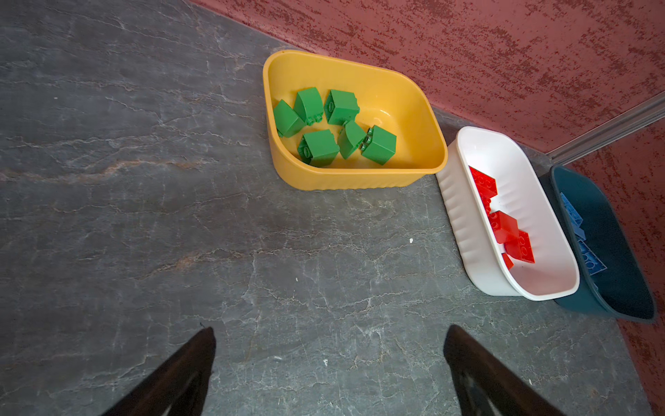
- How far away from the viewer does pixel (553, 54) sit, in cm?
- 40.6 centimeters
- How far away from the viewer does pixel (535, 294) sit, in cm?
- 29.5 centimeters
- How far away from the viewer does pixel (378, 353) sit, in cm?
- 25.6 centimeters
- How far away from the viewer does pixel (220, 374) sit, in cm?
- 20.1 centimeters
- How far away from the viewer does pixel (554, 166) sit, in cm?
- 42.2 centimeters
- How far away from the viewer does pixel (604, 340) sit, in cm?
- 39.9 centimeters
